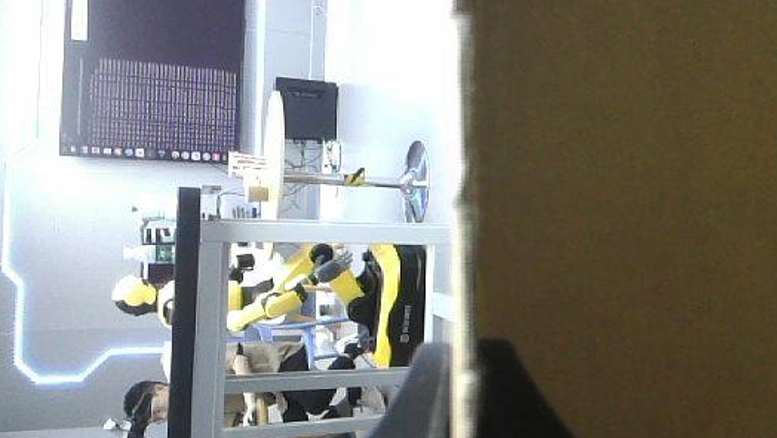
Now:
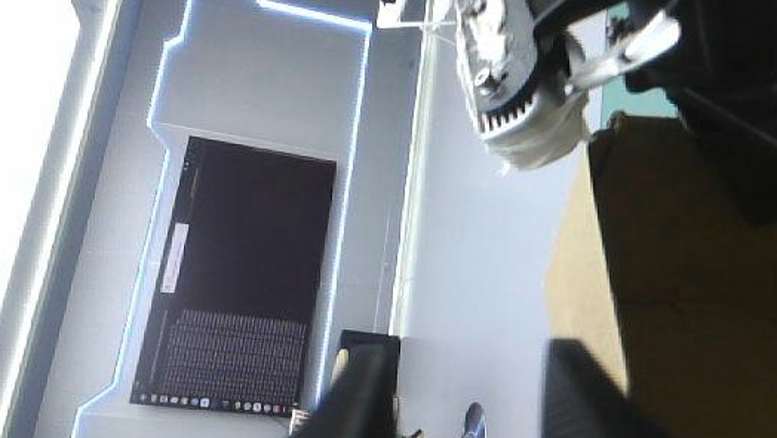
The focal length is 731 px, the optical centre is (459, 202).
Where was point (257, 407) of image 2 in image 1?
[196, 156]
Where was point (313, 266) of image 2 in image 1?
[237, 9]
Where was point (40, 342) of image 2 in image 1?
out of view
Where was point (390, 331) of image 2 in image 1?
[327, 78]
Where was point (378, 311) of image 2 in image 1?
[312, 56]
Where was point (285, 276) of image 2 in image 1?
[207, 20]
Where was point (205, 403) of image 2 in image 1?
[140, 153]
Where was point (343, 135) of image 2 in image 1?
out of view
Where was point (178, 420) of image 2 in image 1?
[115, 170]
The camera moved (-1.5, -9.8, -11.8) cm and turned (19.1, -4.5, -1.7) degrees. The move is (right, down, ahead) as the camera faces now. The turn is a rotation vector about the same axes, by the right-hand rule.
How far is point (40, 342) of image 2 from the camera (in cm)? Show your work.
Same point in image 1: out of view, so can't triangulate
Estimated depth: about 507.1 cm
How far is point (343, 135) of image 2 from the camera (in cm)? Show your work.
Same point in image 1: out of view, so can't triangulate
Estimated depth: about 603.6 cm
